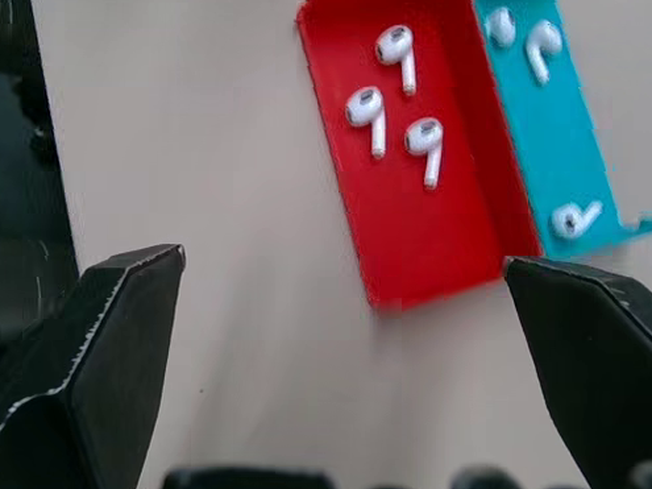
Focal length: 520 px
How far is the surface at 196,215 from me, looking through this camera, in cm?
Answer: Approximately 22 cm.
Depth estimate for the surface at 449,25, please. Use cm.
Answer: Approximately 25 cm.
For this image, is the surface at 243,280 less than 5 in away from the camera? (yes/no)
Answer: no
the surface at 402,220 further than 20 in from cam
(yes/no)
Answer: no
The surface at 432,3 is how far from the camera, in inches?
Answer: Roughly 10 in.
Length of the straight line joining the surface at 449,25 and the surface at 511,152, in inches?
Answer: I get 3 in.
